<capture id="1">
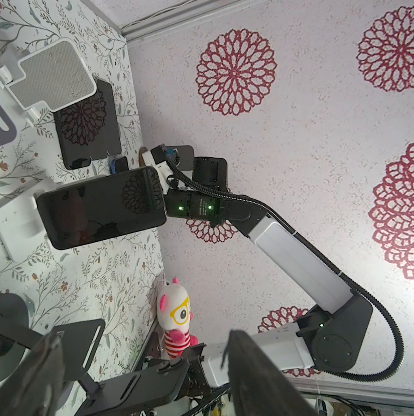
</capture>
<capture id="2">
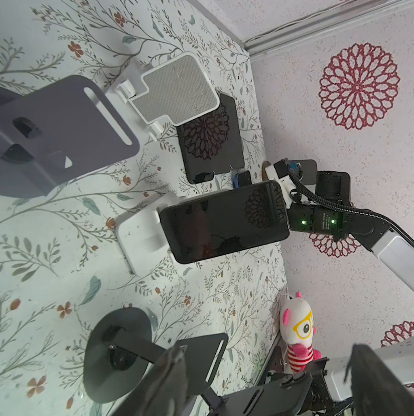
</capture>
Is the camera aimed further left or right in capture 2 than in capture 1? left
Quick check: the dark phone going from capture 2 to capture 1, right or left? left
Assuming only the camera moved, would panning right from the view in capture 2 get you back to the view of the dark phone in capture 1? yes
